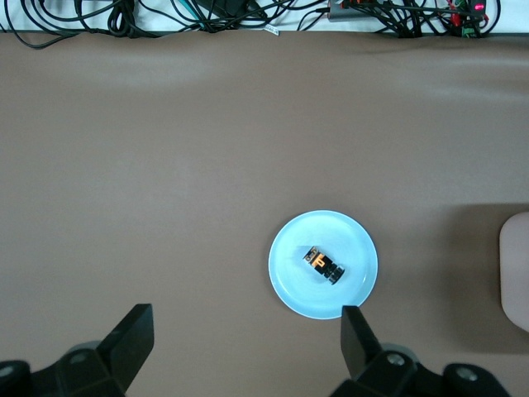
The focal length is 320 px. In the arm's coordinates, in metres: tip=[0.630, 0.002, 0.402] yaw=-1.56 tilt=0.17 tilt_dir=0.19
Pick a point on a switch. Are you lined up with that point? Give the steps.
Switch: at (323, 265)
Spot straight below the gripper: (268, 255)
Error right in the picture: about 0.090 m
Error up in the picture: about -0.015 m
Picture right, in the arm's axes = (cos(yaw), sin(yaw)) = (cos(-1.56), sin(-1.56)) = (0.011, -1.000)
Picture up, in the arm's axes = (-sin(yaw), cos(yaw)) = (1.000, 0.011)
Move = error right * picture right + error up * picture up = 0.090 * (0.011, -1.000) + (-0.015) * (1.000, 0.011) = (-0.014, -0.090) m
Target = tip + move = (0.630, 0.002) + (-0.014, -0.090) = (0.616, -0.088) m
Length of the move = sqrt((-0.014)^2 + (-0.090)^2) = 0.091 m
Lined up (within 0.02 m)? 0.091 >= 0.02, so no
